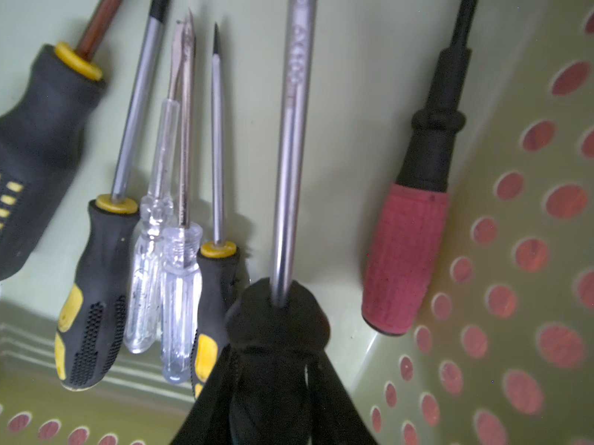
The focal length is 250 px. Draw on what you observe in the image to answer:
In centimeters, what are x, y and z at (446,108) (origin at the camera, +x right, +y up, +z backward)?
(4.9, 3.5, -8.6)

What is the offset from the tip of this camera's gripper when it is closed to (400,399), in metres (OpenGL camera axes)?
(0.049, -0.017, -0.010)

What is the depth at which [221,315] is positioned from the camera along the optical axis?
0.10 metres

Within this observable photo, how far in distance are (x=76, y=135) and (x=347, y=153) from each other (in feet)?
0.33

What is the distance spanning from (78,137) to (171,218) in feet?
0.14

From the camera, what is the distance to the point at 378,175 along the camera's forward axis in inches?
4.07

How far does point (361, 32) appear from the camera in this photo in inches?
3.42

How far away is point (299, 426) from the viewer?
0.07 metres

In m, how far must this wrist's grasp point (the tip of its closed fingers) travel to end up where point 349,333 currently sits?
0.05

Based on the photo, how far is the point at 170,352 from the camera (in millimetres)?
117

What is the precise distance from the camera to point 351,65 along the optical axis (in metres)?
0.09

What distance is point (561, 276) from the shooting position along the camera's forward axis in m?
0.07

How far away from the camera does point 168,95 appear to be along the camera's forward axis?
0.09m

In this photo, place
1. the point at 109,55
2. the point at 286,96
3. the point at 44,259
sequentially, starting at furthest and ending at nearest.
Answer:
1. the point at 44,259
2. the point at 109,55
3. the point at 286,96

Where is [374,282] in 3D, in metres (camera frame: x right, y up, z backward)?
(0.030, -0.022, -0.100)

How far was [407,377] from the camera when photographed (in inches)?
4.13

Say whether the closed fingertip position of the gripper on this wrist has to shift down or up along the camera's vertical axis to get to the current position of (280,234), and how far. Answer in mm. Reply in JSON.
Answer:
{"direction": "up", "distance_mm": 47}

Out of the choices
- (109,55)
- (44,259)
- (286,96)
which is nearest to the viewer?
(286,96)

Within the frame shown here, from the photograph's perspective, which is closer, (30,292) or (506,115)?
(506,115)

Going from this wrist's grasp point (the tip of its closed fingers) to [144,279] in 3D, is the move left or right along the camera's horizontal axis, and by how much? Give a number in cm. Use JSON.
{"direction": "left", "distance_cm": 6.2}

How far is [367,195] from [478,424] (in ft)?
0.24

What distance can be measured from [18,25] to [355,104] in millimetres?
121

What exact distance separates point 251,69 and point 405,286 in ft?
0.31

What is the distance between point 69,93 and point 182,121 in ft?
0.11

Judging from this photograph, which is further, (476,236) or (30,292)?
(30,292)

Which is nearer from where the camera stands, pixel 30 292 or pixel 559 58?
pixel 559 58

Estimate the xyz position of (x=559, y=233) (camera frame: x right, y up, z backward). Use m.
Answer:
(0.066, -0.003, -0.069)
